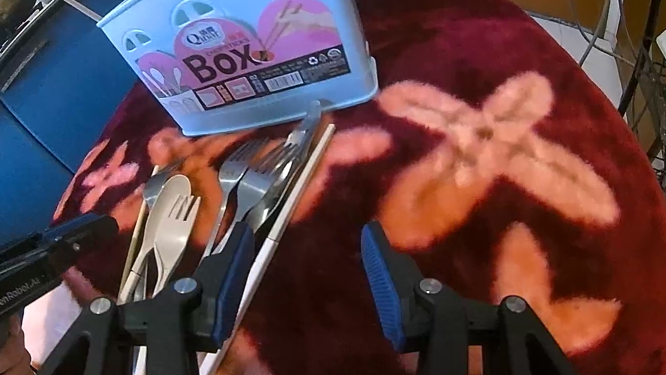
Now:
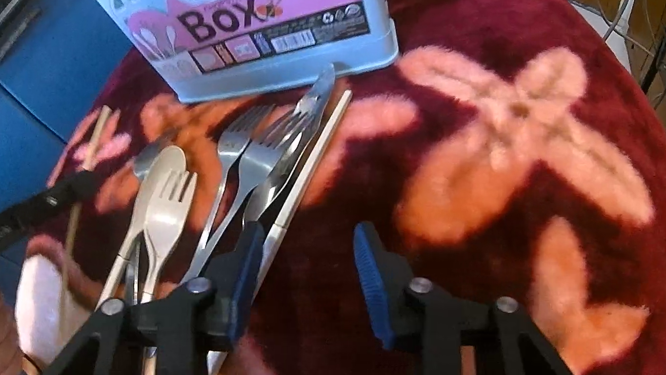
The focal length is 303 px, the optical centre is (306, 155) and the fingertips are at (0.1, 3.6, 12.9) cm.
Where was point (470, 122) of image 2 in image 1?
[437, 147]
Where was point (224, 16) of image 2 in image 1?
[223, 60]
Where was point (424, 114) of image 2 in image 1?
[397, 141]
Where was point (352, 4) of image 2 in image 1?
[333, 48]
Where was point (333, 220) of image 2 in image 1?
[319, 234]
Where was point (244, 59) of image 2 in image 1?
[241, 97]
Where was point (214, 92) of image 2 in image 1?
[216, 126]
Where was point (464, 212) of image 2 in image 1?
[431, 222]
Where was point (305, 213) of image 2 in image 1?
[295, 228]
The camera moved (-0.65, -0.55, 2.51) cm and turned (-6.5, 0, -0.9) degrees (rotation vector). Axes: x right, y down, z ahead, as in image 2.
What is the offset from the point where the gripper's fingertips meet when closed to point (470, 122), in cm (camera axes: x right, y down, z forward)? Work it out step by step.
Same point in image 1: (437, 147)
Lens distortion: too large to triangulate
Estimated depth ≈ 13.8 cm
Right of the camera ≈ 8.4 cm
Down from the camera ≈ -1.6 cm
From the fingertips = (right, down, depth) - fingertips = (8.4, -1.6, 13.8) - (0.1, 3.6, 12.9) = (8.3, -5.2, 0.9) cm
Would the fingertips close on that exact spot? no
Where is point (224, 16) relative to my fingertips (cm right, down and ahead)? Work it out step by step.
Same point in image 1: (223, 60)
Lens distortion: too large to triangulate
Estimated depth ≈ 15.8 cm
Right of the camera ≈ -4.8 cm
Down from the camera ≈ -8.0 cm
From the fingertips = (right, down, depth) - fingertips = (-4.8, -8.0, 15.8) - (0.1, 3.6, 12.9) = (-4.9, -11.6, 2.9) cm
Would the fingertips close on that exact spot? no
